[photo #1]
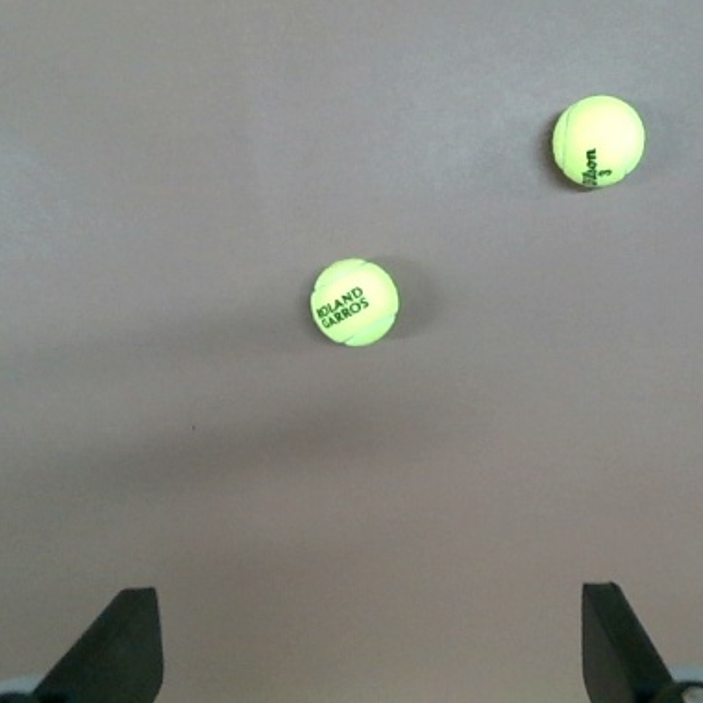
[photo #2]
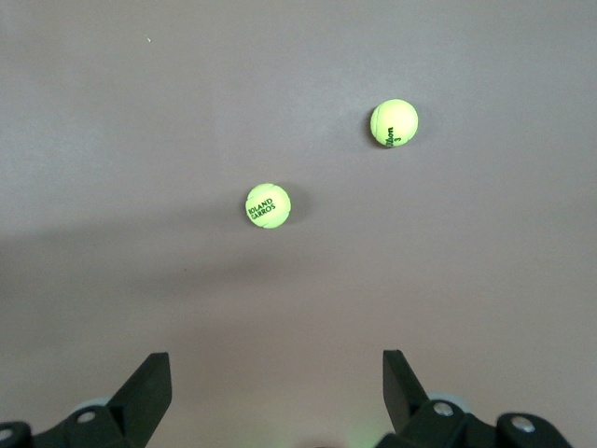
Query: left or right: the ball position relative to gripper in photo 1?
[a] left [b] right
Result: [b] right
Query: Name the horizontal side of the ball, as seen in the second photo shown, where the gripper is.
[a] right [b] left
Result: [b] left
